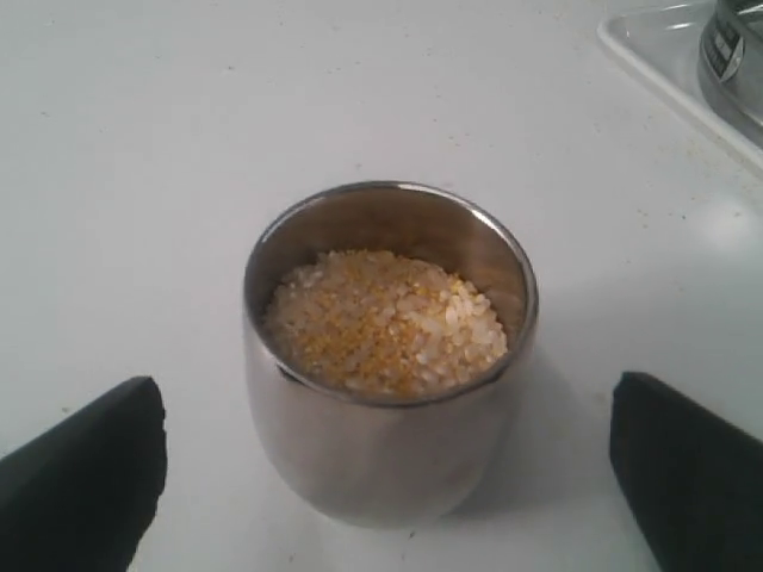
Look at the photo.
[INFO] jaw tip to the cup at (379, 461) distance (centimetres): 1.1
